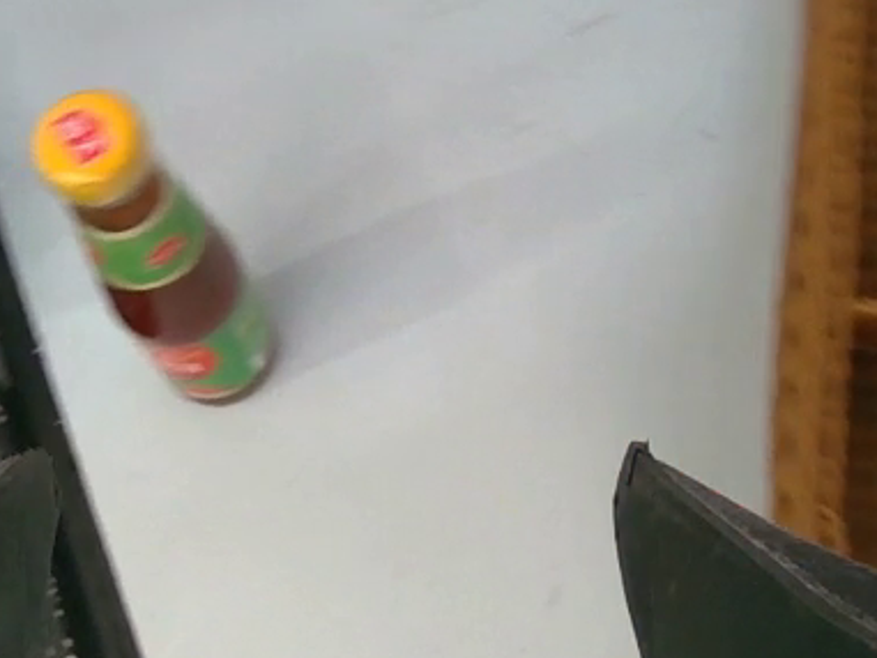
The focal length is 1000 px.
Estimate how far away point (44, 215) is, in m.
0.498
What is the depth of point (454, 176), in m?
0.482
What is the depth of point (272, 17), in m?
0.524
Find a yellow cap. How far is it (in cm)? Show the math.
Position in the image: (93, 148)
Edges: (72, 95), (108, 202)
Size in pixels = sqrt((108 - 72)^2 + (202 - 95)^2) = 113 px
Real size ≈ 3.3 cm
Distance = focal length * real size / size in pixels = 1000 * 3.3 / 113 = 29.2 cm
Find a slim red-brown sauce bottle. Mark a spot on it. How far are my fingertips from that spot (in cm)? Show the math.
Where the fingertips would meet: at (331, 474), depth ≈ 14.9 cm
Slim red-brown sauce bottle: at (159, 251), depth ≈ 32.4 cm
Ahead = object depth - fingertip depth = 32.4 - 14.9 = 17.5 cm
Right of the fingertips ≈ -5.8 cm
Down from the fingertips ≈ -5.3 cm
Distance = sqrt(ahead^2 + right^2 + down^2) = sqrt(17.5^2 + (-5.8)^2 + (-5.3)^2) = 19.2 cm
